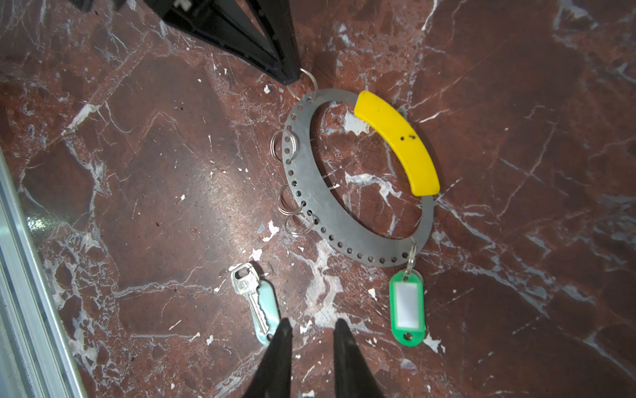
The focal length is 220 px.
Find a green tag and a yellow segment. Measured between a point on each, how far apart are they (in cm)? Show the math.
Green tag: pixel (406, 310), depth ≈ 15.5 cm
Yellow segment: pixel (399, 144), depth ≈ 15.6 cm
Gap in the image plane ≈ 10.8 cm
Depth gap = 15.6 - 15.5 = 0.1 cm
Straight-line distance = √(gap in the image plane² + depth gap²) = √(10.8² + 0.1²) = 10.8 cm
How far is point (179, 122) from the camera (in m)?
0.201
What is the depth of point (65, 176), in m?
0.227
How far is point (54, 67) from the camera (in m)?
0.233
